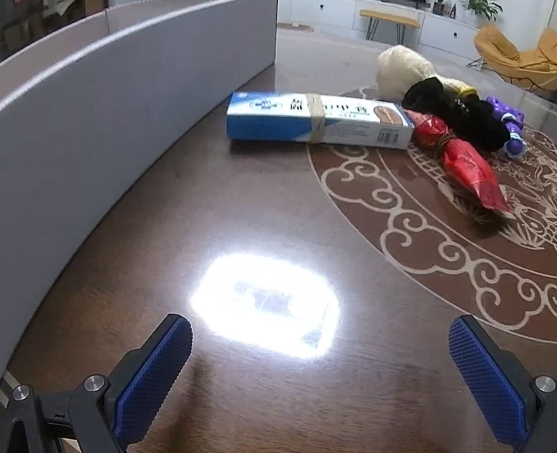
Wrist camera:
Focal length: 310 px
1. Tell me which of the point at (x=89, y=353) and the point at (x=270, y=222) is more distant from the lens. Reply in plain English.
The more distant is the point at (x=270, y=222).
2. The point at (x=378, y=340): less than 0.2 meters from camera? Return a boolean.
True
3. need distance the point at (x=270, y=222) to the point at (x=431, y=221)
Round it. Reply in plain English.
0.10 meters or so.
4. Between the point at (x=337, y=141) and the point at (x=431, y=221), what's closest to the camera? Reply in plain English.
The point at (x=431, y=221).
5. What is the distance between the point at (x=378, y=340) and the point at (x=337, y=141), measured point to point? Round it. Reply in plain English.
Roughly 0.15 meters.
